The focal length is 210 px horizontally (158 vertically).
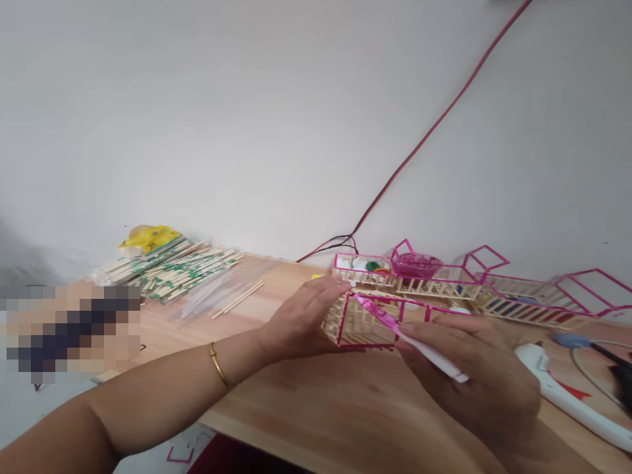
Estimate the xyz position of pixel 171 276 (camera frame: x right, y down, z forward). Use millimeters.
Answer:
(-306, 116, 383)

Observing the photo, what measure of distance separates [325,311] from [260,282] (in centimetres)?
22.4

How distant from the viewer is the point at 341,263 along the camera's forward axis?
18.94 inches

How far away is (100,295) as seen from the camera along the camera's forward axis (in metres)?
0.42

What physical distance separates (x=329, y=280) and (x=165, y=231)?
402 mm

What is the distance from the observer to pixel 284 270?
0.51 m

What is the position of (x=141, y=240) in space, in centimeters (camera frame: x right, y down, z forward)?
(-37.4, 1.0, 36.8)

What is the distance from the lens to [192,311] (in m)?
0.33

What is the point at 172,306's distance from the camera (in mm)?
328

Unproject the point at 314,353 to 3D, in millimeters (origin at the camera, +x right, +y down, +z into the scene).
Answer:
(-5, 187, 261)

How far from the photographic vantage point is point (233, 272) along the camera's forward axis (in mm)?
446

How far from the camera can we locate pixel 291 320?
0.26m

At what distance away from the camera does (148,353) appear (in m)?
0.25

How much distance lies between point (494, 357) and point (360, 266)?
29.4 cm

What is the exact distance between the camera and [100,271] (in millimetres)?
318
